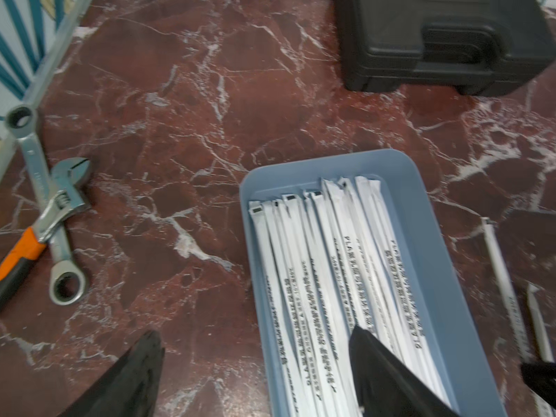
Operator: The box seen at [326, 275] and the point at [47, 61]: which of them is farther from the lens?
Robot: point at [47, 61]
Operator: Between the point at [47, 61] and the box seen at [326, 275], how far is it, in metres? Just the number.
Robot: 0.460
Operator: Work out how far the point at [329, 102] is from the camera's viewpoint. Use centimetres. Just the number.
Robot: 31.8
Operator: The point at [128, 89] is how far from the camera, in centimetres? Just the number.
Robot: 28.5
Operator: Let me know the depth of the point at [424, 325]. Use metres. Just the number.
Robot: 0.255
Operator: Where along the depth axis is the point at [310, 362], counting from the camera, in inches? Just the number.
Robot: 8.8
